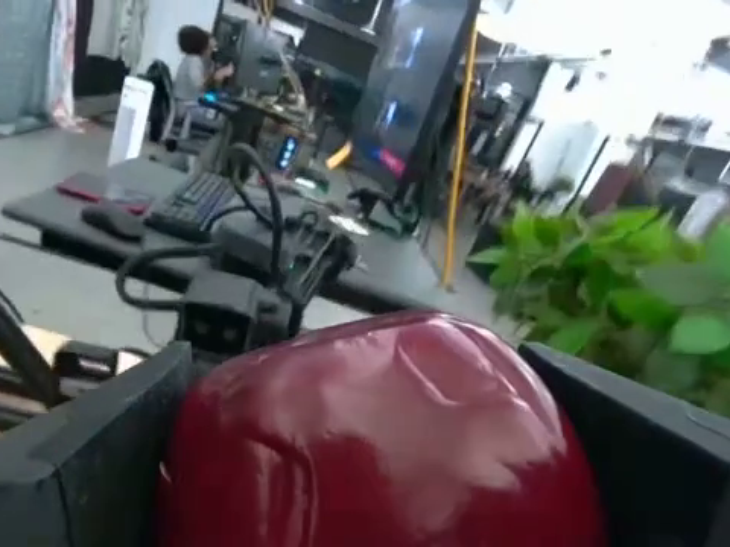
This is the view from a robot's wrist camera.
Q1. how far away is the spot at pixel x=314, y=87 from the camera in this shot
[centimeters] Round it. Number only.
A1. 387

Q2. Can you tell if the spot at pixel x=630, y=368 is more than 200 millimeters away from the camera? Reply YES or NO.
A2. YES

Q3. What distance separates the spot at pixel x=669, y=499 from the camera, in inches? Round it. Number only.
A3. 3

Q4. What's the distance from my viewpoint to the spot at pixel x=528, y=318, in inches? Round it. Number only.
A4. 16

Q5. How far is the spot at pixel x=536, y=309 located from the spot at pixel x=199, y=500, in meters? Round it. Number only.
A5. 0.35

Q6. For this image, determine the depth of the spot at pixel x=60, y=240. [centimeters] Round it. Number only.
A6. 74

